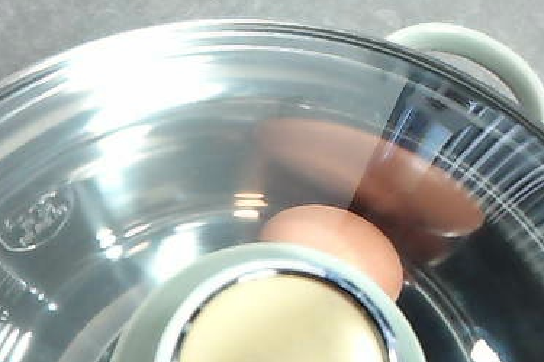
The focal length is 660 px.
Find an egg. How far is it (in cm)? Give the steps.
Pixel: (334, 230)
Edge pixels: (279, 213), (401, 268)
Size in the image = √((401 - 279)² + (268 - 213)²) = 134 px
True size ≈ 5.0 cm
Depth = focal length · true size / size in the image = 660 · 5.0 / 134 = 24.6 cm
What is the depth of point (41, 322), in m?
0.23
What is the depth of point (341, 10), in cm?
38.7
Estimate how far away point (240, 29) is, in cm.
21.4
